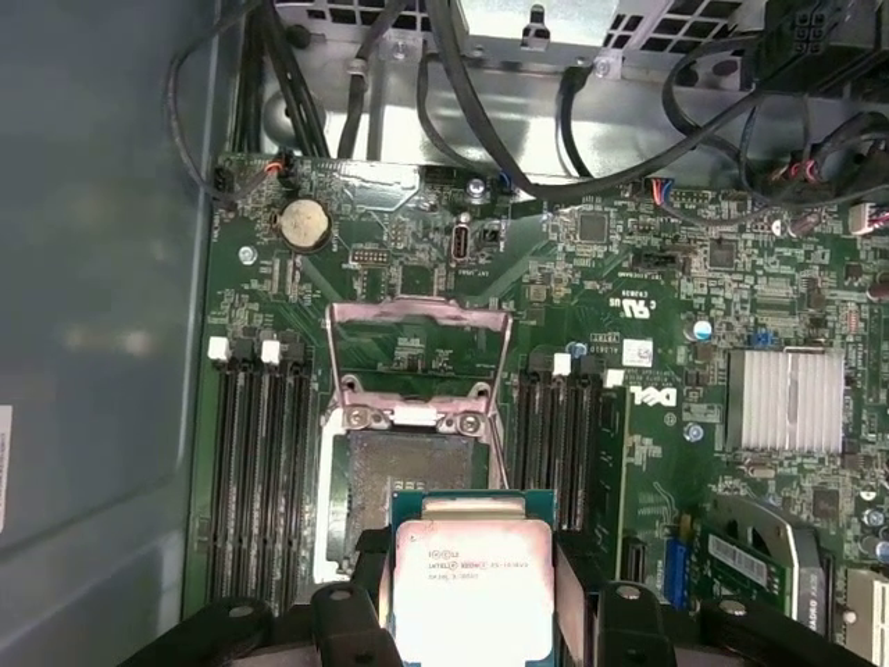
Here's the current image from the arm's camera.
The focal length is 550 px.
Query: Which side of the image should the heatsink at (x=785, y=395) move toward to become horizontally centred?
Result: Left
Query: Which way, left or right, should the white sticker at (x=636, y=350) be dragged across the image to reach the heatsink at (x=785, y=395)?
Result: Right
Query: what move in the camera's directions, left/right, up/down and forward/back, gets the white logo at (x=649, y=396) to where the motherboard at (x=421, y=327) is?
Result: 99 mm to the left; 30 mm up; 3 mm back
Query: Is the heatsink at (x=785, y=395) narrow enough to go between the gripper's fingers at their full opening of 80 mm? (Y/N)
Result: Y
